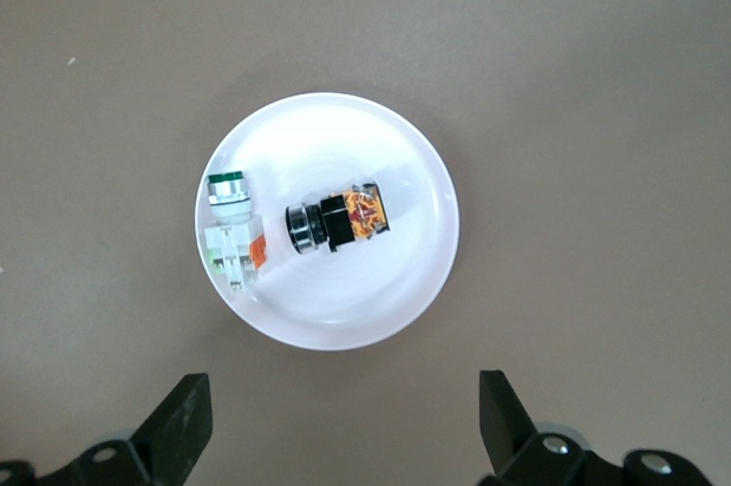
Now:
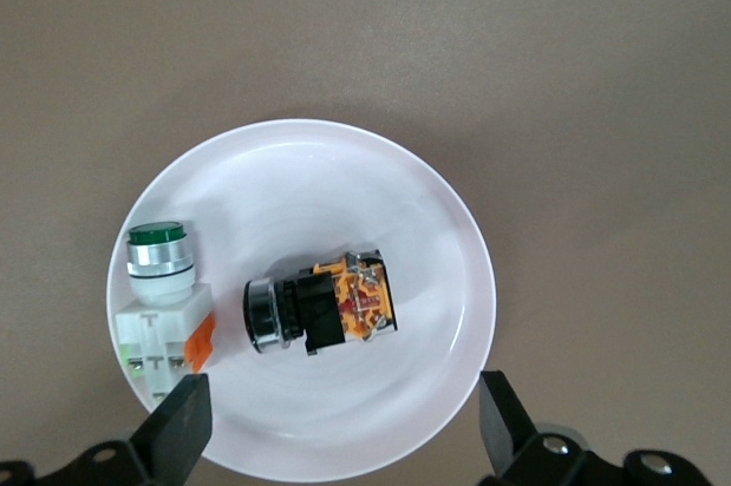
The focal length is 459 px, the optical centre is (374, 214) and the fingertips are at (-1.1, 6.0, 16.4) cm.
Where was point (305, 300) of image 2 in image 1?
[326, 213]
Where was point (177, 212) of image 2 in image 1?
[237, 165]
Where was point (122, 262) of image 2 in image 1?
[204, 197]
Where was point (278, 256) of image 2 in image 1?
[307, 190]
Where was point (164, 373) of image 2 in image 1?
[237, 267]
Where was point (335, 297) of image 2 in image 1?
[346, 210]
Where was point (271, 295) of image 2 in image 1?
[303, 214]
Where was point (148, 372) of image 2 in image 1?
[226, 267]
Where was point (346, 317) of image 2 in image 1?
[354, 224]
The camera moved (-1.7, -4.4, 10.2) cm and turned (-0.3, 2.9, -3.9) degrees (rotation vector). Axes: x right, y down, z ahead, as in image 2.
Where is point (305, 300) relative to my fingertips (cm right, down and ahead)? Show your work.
Match in image 1: (326, 213)
Lens distortion: small
With the camera's turn undone = (326, 213) rotated by (0.3, -2.9, 3.9) degrees = (303, 207)
Parallax in y = 207 - 300 = -93 px
Pixels from centre = 207 - 214 = -7 px
Depth = (focal length · move down - pixels from centre · move ahead) / parallax = (459 · (-4.4) - (-7) · 10.2) / (-93) = (-2019.6 - (-71.4)) / (-93) = -1948.2 / (-93) = 20.9 cm
Right of the camera = (x - centre x) · depth / focal length = (305 - 374) · 20.9 / 459 = -3.1 cm
Down from the camera = (y - centre y) · depth / focal length = (300 - 214) · 20.9 / 459 = 3.9 cm
From the fingertips = (right, down, depth) - fingertips = (-3.1, 3.9, 20.9) - (-1.1, 6.0, 16.4) = (-2.0, -2.1, 4.5) cm
Between the fingers? no
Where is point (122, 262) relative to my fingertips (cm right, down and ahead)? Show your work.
Match in image 1: (204, 197)
Lens distortion: small
With the camera's turn undone = (204, 197) rotated by (0.3, -2.9, 3.9) degrees = (179, 182)
Parallax in y = 182 - 262 = -80 px
Pixels from centre = 182 - 214 = -32 px
Depth = (focal length · move down - pixels from centre · move ahead) / parallax = (459 · (-4.4) - (-32) · 10.2) / (-80) = (-2019.6 - (-326.4)) / (-80) = -1693.2 / (-80) = 21.2 cm
Right of the camera = (x - centre x) · depth / focal length = (122 - 374) · 21.2 / 459 = -11.6 cm
Down from the camera = (y - centre y) · depth / focal length = (262 - 214) · 21.2 / 459 = 2.2 cm
From the fingertips = (right, down, depth) - fingertips = (-11.6, 2.2, 21.2) - (-1.1, 6.0, 16.4) = (-10.5, -3.8, 4.8) cm
Between the fingers? no
